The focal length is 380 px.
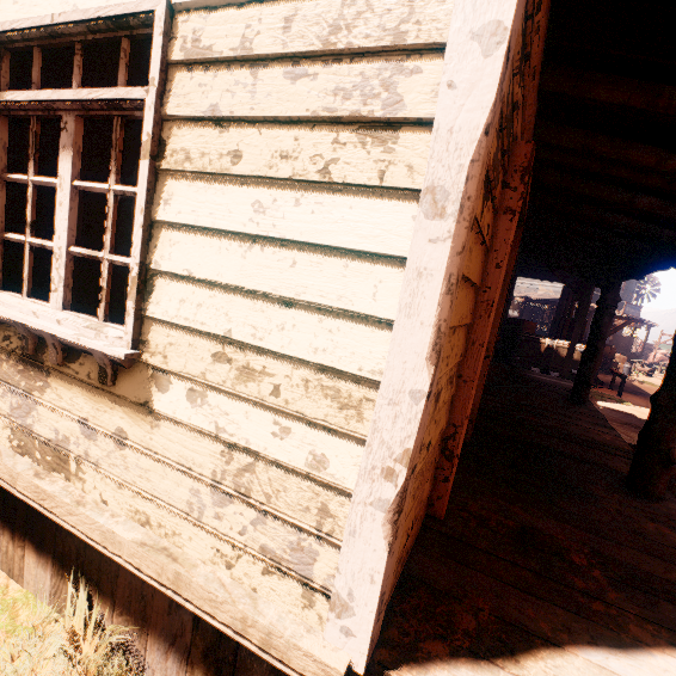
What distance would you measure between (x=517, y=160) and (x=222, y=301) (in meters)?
1.78

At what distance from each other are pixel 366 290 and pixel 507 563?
187cm

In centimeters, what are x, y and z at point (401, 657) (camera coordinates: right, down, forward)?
(25, 126, 148)

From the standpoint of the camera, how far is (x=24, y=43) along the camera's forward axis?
2090 mm

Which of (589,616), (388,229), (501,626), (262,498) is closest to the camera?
(388,229)

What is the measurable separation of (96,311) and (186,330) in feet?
22.6

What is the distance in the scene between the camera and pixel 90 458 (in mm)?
2009

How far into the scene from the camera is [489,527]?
95.7 inches

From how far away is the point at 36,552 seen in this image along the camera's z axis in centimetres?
249

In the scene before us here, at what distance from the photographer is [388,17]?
1.24 m

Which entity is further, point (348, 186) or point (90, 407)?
point (90, 407)

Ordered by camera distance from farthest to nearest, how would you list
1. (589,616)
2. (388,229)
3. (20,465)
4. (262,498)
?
1. (20,465)
2. (589,616)
3. (262,498)
4. (388,229)

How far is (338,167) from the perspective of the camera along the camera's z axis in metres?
1.34

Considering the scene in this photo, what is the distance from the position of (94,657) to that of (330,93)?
308 centimetres

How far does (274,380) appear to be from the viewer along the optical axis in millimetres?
1507

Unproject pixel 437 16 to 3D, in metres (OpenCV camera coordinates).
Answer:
(0.30, -0.98, 1.18)

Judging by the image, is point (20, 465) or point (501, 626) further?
point (20, 465)

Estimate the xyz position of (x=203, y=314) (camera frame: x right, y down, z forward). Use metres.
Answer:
(-0.57, -0.10, 1.63)

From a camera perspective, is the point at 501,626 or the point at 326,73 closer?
the point at 326,73

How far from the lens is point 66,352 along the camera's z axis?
6.71ft

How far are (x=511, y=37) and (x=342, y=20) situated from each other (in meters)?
0.56

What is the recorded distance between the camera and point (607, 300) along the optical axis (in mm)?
6720

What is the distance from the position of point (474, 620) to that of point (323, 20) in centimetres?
250
